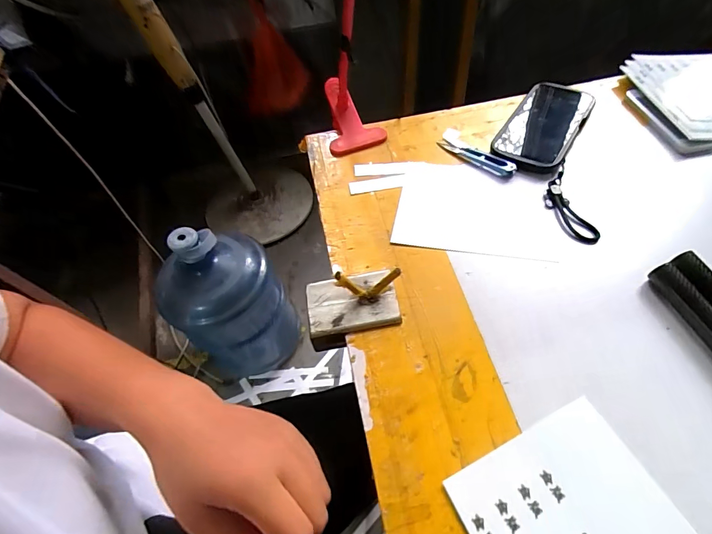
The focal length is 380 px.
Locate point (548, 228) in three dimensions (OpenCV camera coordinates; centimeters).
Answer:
(19.9, -3.9, 37.5)

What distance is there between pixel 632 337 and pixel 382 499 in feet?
0.784

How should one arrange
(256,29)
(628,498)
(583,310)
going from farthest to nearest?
(256,29)
(583,310)
(628,498)

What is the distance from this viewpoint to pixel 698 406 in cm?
26.4

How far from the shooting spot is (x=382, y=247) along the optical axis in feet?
1.257

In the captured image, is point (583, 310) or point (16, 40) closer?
point (583, 310)

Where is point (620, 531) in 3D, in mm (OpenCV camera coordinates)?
(171, 171, 231)

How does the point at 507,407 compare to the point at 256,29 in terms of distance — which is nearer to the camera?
the point at 507,407

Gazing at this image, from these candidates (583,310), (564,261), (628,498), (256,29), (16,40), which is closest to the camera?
(628,498)

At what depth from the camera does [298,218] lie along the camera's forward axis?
1341mm

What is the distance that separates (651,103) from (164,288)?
912 mm

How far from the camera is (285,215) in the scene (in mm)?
1338

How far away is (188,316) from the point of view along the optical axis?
32.74 inches

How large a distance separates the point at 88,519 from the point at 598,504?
0.324 metres

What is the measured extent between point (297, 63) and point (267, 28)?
0.408ft

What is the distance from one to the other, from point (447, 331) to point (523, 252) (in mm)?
117

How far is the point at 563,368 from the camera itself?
0.292 meters

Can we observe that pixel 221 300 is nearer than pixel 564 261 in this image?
No

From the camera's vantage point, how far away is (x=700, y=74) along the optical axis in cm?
48.7

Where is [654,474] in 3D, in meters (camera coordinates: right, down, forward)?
(0.206, 0.143, 0.245)

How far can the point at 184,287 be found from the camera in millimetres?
835

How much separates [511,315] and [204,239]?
25.77 inches

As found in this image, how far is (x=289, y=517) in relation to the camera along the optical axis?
0.675 feet
